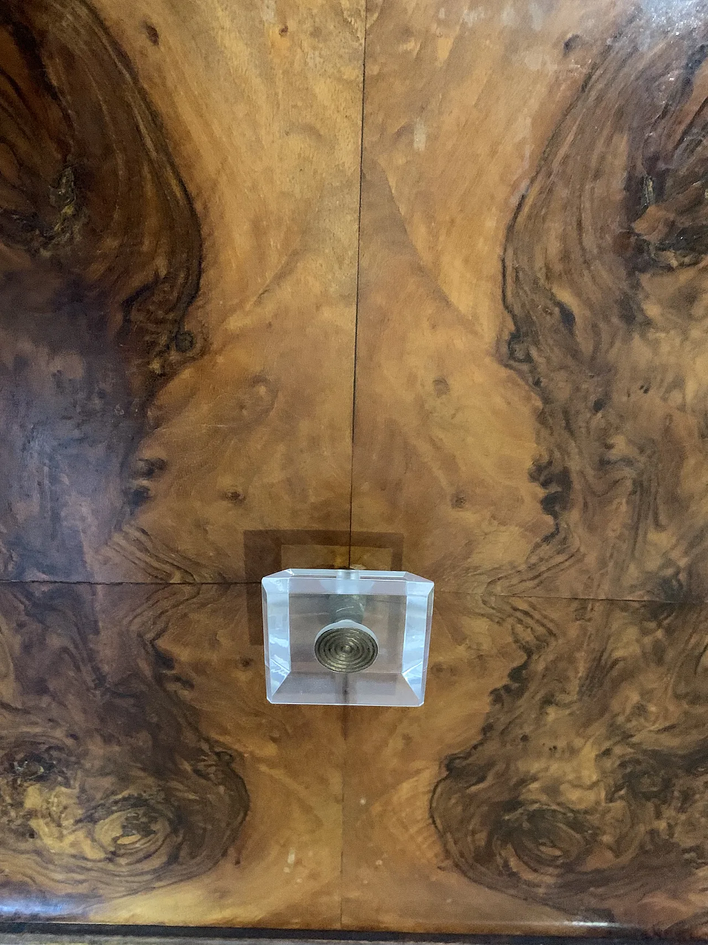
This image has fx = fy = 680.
> How far away does the transparent acrylic cube sit from the point where this was shot?
212 mm
> How wide must the gripper open to fit around the transparent acrylic cube?
52 mm
> The brass disc with concentric rings is how far from the camera?
214 mm
